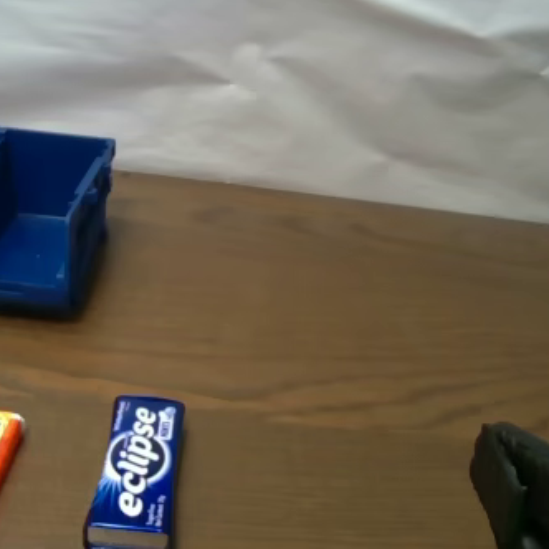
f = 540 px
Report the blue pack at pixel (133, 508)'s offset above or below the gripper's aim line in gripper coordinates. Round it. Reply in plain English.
Shift 14 centimetres down.
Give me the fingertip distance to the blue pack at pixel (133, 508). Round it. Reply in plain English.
17 centimetres in a straight line.
